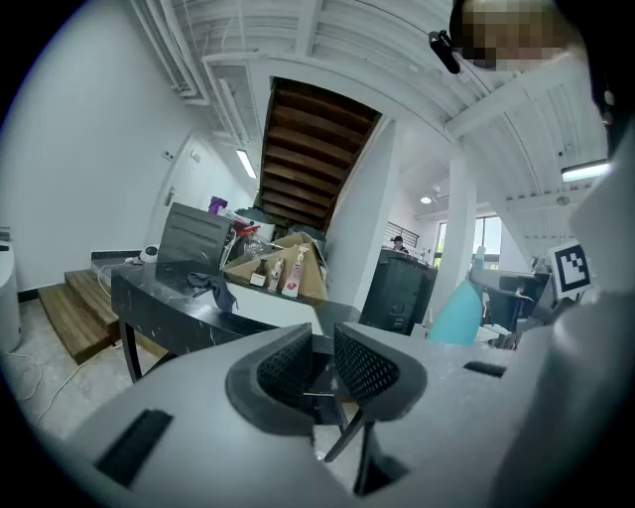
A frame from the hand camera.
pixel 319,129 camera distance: 148 centimeters
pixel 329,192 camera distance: 218 centimeters
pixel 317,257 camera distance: 80 centimeters
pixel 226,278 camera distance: 66 centimeters
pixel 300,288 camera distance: 80 centimeters
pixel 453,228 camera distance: 120 centimeters
